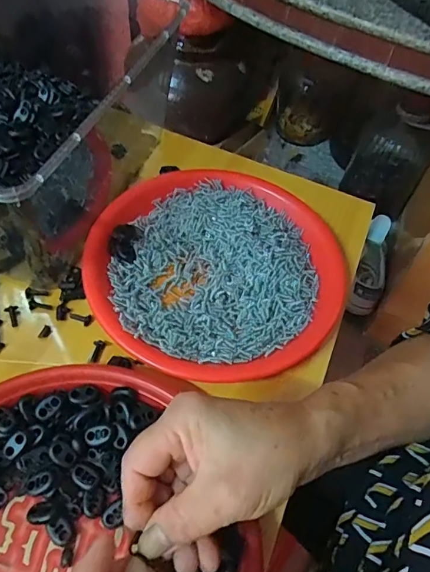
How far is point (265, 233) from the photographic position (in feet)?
1.39

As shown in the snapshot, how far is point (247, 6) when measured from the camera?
0.62 meters

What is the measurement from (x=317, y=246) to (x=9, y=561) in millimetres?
349

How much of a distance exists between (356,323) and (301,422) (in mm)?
795

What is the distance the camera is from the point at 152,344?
0.36 m

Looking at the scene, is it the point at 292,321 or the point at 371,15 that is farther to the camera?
the point at 371,15

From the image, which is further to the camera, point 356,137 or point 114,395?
point 356,137

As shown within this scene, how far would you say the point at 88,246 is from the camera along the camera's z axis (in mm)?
406

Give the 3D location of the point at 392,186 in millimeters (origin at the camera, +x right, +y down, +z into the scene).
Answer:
(410, -231, 1048)

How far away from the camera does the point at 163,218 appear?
44.8 centimetres

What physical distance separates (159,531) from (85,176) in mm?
328

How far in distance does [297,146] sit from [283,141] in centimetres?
4.5

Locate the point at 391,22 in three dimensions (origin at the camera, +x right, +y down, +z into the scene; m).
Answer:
(0.223, -0.334, 0.568)

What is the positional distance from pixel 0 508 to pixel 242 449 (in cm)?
18.5

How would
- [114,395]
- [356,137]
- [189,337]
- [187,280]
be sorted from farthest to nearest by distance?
[356,137] → [187,280] → [189,337] → [114,395]

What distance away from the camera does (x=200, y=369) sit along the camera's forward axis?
13.92 inches

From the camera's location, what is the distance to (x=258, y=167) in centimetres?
52.5

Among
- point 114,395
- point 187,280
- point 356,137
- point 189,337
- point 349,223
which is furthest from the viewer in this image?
point 356,137

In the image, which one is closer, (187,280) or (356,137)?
(187,280)

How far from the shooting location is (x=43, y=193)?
0.41 meters

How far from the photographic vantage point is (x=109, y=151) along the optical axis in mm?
480

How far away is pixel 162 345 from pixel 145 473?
13.6 centimetres

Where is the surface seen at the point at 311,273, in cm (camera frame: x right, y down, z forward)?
(9.0, -1.2, 42.6)
